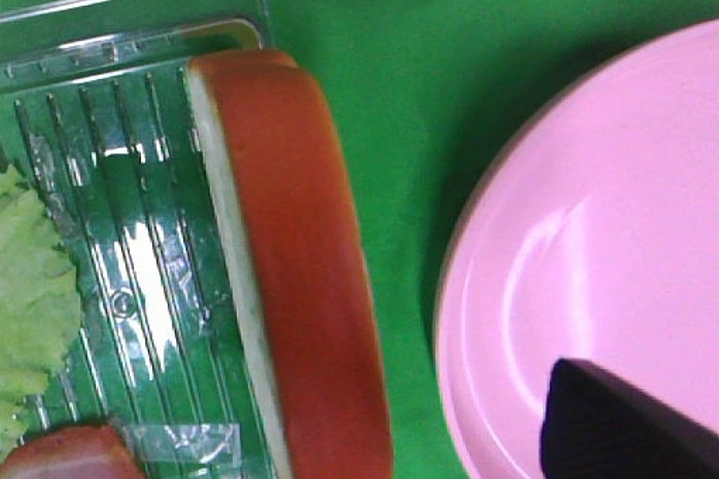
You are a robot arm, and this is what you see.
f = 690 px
Taking x to grow rightward, would the offset dx = x_object - x_centre for the plate seen at <582, 257> be positive or negative?
positive

From which side should air be blown at the plate seen at <582, 257> to move it away from the photo's middle, right or left?
left

